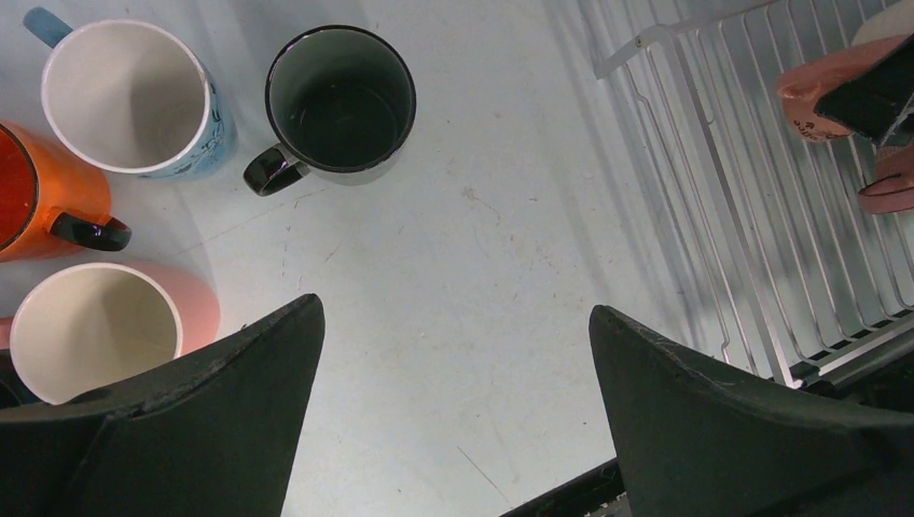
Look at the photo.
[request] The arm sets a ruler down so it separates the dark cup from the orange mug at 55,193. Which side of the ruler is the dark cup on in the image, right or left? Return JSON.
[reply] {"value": "right"}
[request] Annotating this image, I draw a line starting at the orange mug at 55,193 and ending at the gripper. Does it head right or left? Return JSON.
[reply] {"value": "right"}
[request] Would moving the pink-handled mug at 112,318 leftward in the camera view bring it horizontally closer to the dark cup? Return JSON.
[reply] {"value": "no"}
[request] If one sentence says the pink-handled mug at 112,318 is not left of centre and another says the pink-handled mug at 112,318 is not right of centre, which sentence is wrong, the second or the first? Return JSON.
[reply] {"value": "the first"}
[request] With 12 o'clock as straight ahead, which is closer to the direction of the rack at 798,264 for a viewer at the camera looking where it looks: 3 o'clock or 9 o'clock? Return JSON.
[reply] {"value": "3 o'clock"}
